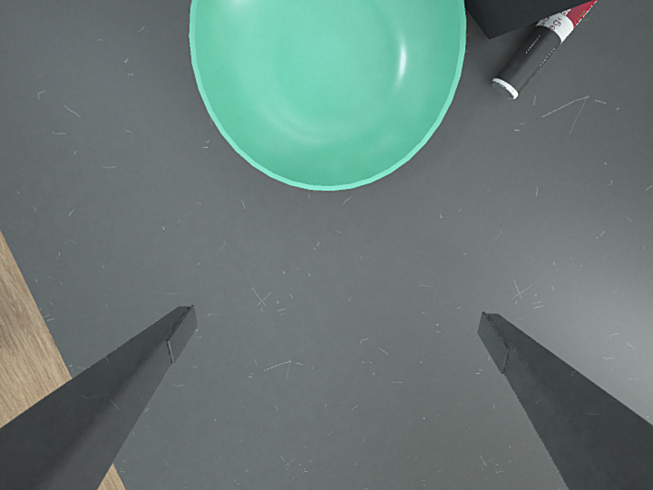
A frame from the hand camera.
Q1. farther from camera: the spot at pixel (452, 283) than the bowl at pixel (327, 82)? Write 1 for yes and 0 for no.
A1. 1

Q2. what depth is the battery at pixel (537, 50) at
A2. 0.196 metres, roughly.

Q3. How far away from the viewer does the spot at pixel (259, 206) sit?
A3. Approximately 0.260 metres.

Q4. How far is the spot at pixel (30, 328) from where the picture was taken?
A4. I'd say 1.329 metres.

